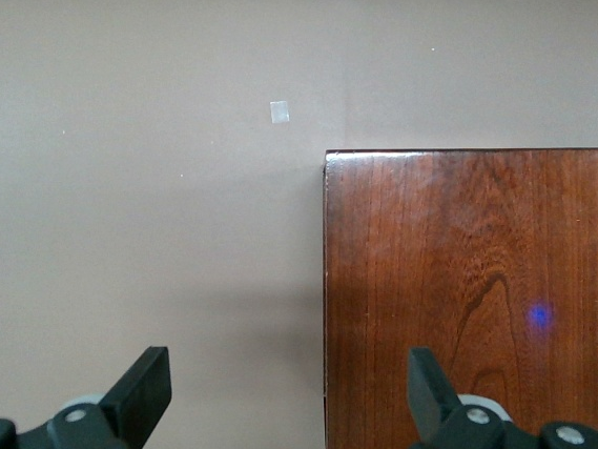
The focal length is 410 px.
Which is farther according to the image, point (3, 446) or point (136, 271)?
point (136, 271)

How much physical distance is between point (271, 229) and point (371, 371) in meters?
0.262

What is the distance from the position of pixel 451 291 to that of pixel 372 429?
150mm

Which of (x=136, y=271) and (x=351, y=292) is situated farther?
(x=136, y=271)

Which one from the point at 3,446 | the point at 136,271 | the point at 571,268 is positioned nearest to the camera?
the point at 3,446

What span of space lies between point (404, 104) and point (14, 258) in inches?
23.97

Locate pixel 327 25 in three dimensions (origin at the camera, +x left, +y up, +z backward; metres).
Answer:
(-0.039, 0.274, -0.556)

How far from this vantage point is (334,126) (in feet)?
1.863

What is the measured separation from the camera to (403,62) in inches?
21.94

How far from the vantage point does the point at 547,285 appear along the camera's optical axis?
1.211ft

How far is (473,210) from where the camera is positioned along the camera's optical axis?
0.367 meters

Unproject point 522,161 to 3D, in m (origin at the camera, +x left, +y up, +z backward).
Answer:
(-0.200, 0.056, -0.362)

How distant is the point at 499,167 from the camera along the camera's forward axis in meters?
0.363

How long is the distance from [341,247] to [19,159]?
507mm

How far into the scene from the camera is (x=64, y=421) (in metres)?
0.105

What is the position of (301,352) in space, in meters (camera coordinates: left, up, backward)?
(-0.003, -0.186, -0.594)

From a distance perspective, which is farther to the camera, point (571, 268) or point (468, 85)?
point (468, 85)

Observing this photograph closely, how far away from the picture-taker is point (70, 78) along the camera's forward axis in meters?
0.573

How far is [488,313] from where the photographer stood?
373 millimetres

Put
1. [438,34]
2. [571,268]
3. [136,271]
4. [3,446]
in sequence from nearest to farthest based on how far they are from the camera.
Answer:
[3,446]
[571,268]
[438,34]
[136,271]

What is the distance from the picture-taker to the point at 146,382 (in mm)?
134

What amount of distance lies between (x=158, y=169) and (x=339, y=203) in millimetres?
323

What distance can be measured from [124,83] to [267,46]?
0.209 m
